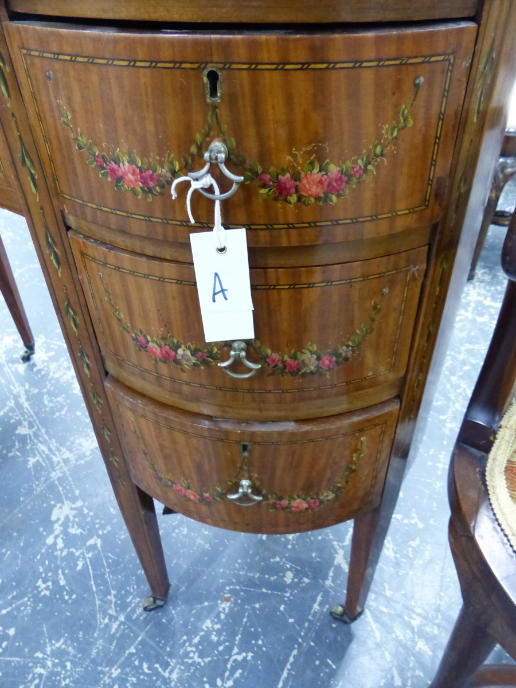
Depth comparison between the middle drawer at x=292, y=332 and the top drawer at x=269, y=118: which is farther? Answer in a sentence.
Checking the middle drawer at x=292, y=332 against the top drawer at x=269, y=118, the farther from the camera turns out to be the middle drawer.
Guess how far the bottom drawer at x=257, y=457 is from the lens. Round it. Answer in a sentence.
The bottom drawer at x=257, y=457 has a depth from the camera of 73 centimetres.
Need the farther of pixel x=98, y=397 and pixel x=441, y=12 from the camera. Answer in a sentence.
Of pixel x=98, y=397 and pixel x=441, y=12, the one farther from the camera is pixel x=98, y=397.
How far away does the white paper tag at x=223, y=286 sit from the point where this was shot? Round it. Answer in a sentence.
The white paper tag at x=223, y=286 sits 60 centimetres from the camera.
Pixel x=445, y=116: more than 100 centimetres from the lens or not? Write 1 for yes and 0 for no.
0
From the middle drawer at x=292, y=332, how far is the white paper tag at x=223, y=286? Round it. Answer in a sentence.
Taking depth into account, the middle drawer at x=292, y=332 and the white paper tag at x=223, y=286 are 8 centimetres apart.
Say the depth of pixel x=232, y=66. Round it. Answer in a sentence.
The depth of pixel x=232, y=66 is 50 centimetres.
